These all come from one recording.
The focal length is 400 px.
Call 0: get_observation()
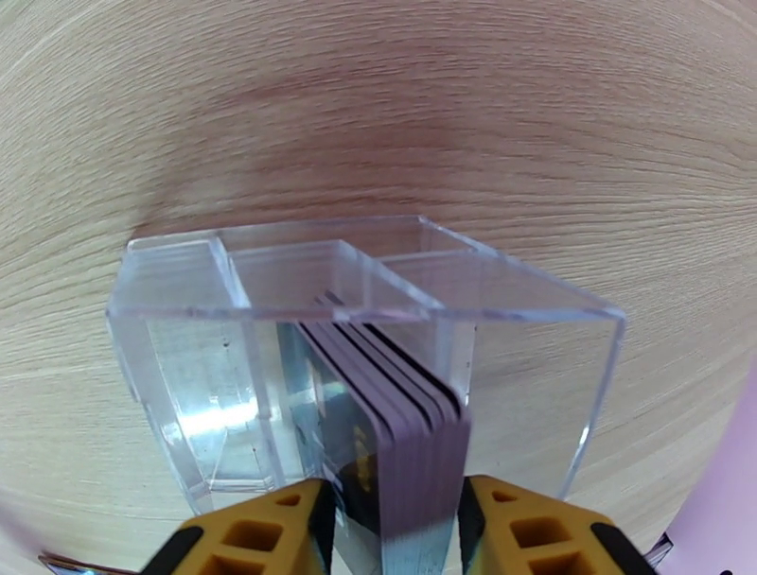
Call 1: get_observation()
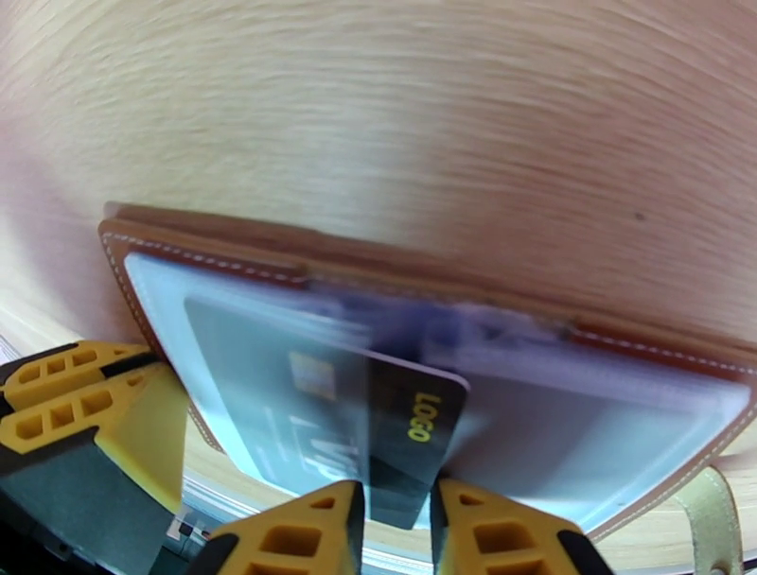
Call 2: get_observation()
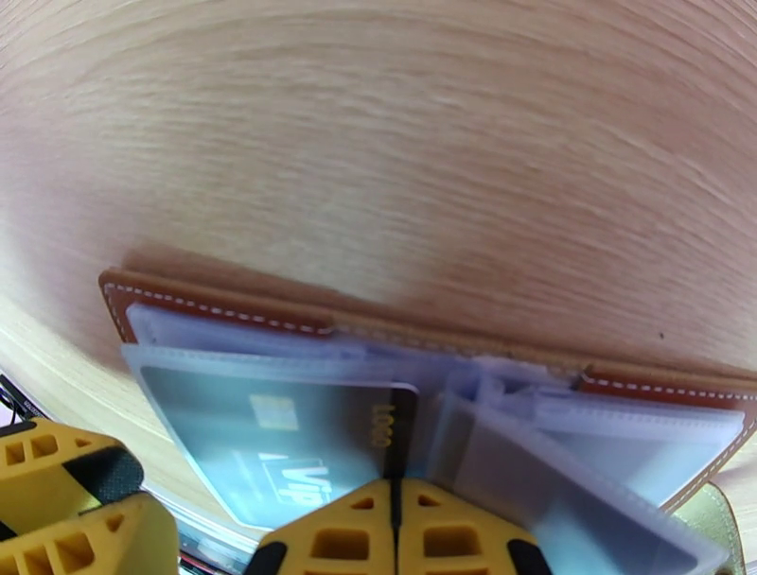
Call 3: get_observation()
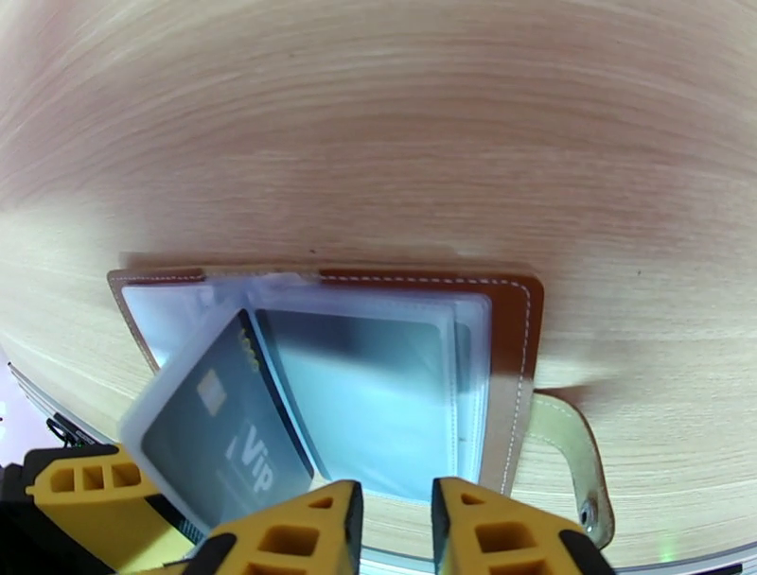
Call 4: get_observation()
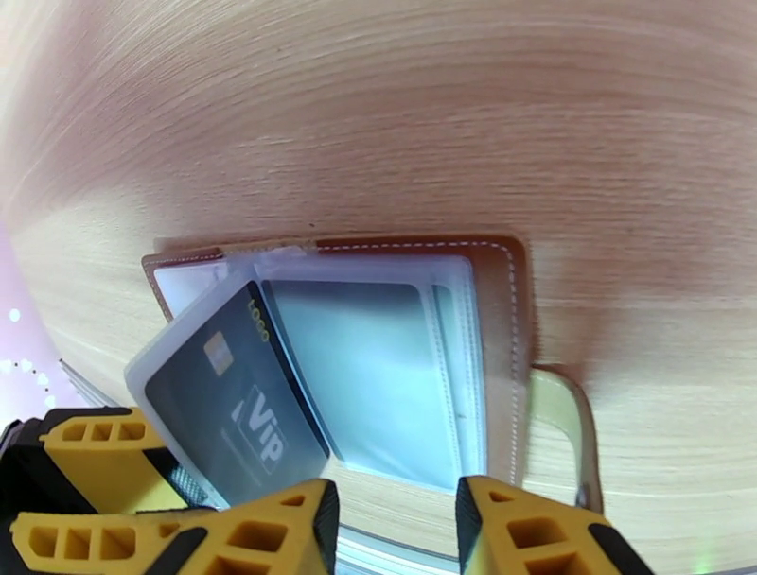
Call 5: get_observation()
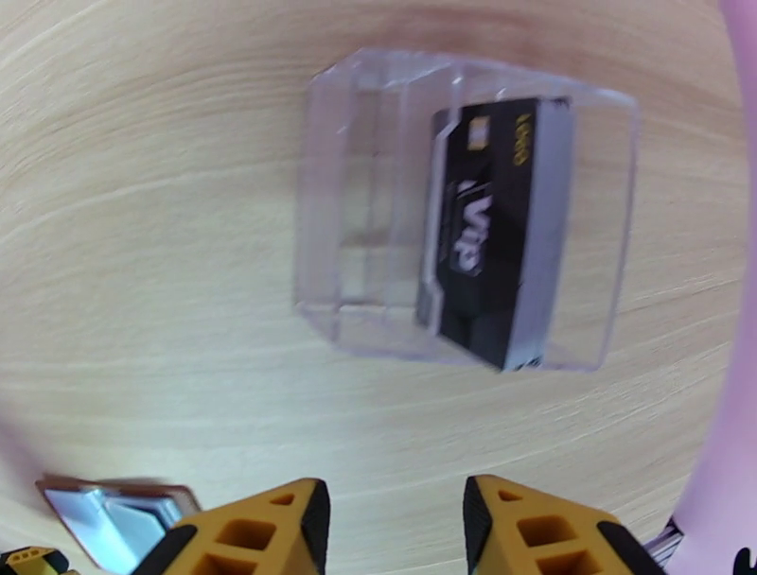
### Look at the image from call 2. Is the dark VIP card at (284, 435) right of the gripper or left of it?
left

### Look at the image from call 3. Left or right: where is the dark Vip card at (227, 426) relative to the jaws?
left

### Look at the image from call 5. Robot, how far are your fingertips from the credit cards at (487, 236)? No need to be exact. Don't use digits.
eight centimetres

